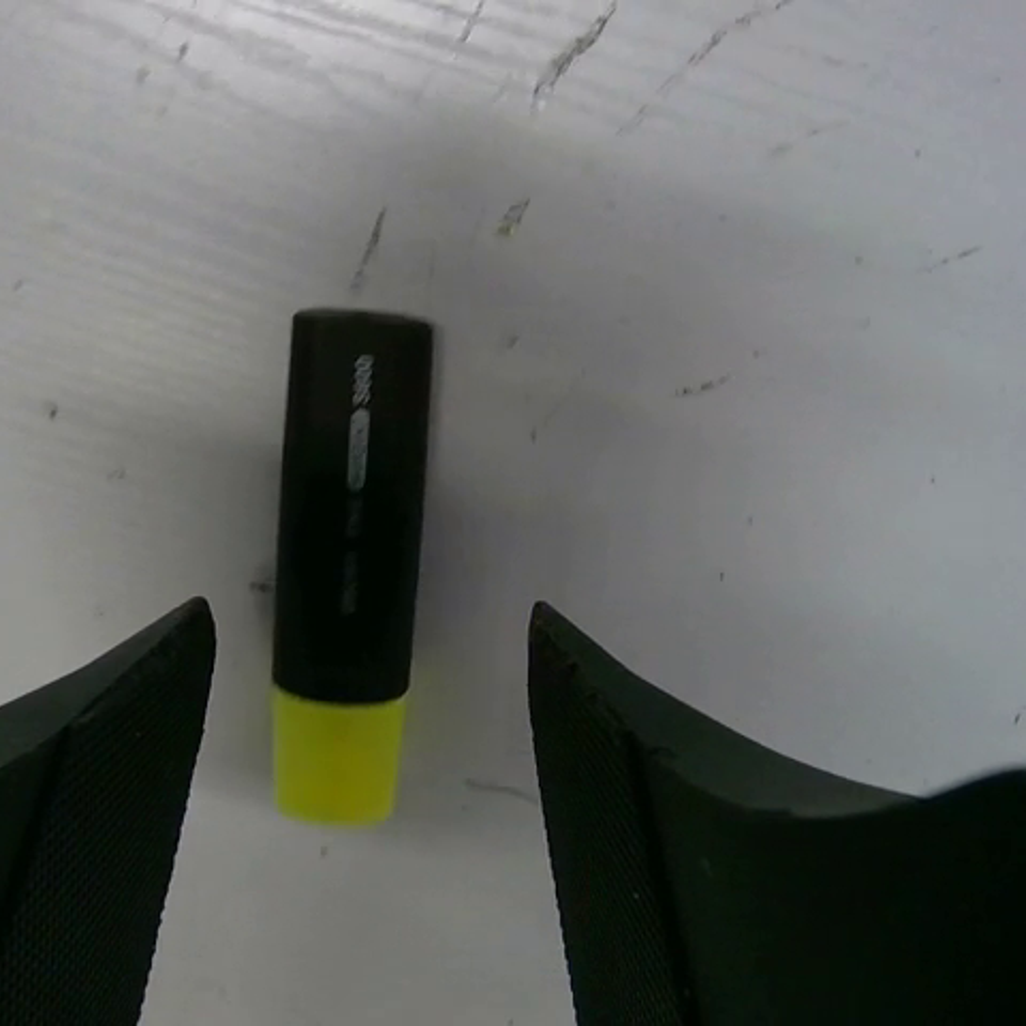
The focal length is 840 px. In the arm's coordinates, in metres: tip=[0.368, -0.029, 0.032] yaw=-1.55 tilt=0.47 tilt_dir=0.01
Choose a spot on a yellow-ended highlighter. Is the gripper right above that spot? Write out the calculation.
Yellow-ended highlighter: pixel (351, 501)
Where the gripper would land: (368, 601)
Gap right in the picture ≈ -0.003 m
Gap up in the picture ≈ 0.020 m
Picture right, in the arm's axes = (cos(yaw), sin(yaw)) = (cos(-1.55), sin(-1.55)) = (0.021, -1.000)
Picture up, in the arm's axes = (-sin(yaw), cos(yaw)) = (1.000, 0.021)
Move = gap right × picture right + gap up × picture up = -0.003 × (0.021, -1.000) + 0.020 × (1.000, 0.021) = (0.020, 0.003) m
Goal = tip + move = (0.368, -0.029) + (0.020, 0.003) = (0.388, -0.026) m
Distance to move = √(0.020² + 0.003²) = 0.02022 m
Lined up (within 0.02 m)? 0.02022 ≥ 0.02, so no
